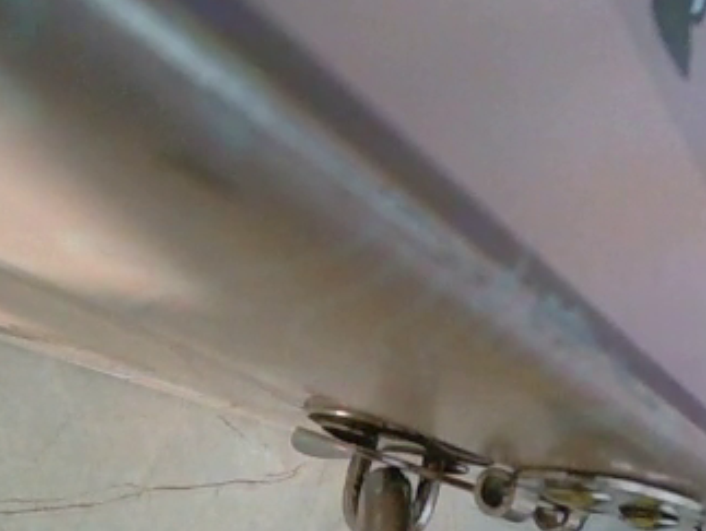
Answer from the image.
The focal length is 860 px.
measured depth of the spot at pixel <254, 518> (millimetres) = 143
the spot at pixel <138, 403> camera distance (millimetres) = 124
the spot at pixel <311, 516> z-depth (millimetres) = 155
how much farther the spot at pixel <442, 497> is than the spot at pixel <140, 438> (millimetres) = 65
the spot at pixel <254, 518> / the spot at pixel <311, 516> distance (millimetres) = 15
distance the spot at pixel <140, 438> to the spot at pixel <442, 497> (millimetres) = 87
